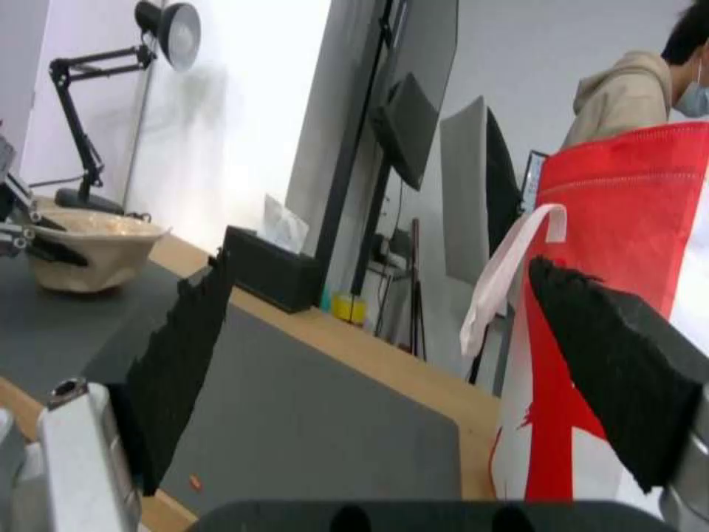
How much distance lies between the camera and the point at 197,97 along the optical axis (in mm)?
1068

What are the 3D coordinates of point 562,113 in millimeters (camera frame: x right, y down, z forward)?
(1666, -942, 2858)

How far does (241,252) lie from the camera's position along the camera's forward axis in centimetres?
81.8

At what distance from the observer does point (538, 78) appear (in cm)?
291.6

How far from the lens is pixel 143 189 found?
3.687ft

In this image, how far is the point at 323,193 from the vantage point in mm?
1188

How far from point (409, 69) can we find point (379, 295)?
1336 mm

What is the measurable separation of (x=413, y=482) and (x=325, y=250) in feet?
2.449

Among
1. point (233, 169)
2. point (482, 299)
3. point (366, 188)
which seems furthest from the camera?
point (366, 188)

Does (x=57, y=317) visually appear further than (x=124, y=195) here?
No

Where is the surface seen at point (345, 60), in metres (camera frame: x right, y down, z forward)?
(-0.031, -0.488, 1.110)

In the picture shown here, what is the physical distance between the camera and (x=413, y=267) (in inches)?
114.83

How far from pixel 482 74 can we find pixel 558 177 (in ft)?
10.419

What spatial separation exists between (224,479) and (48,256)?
0.334 meters

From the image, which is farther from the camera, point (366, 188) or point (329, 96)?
point (366, 188)

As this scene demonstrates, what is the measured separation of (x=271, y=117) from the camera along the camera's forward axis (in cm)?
100.1

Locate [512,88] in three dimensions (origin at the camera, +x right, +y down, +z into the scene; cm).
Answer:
(131.4, -113.7, 297.9)

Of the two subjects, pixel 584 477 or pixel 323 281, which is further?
pixel 323 281

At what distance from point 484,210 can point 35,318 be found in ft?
5.574

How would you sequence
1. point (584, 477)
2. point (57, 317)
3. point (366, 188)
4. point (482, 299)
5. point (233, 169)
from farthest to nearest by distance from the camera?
1. point (366, 188)
2. point (233, 169)
3. point (57, 317)
4. point (482, 299)
5. point (584, 477)

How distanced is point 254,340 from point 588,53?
10.816 feet

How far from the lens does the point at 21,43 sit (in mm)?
1099

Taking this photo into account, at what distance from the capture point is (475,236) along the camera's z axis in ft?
6.070
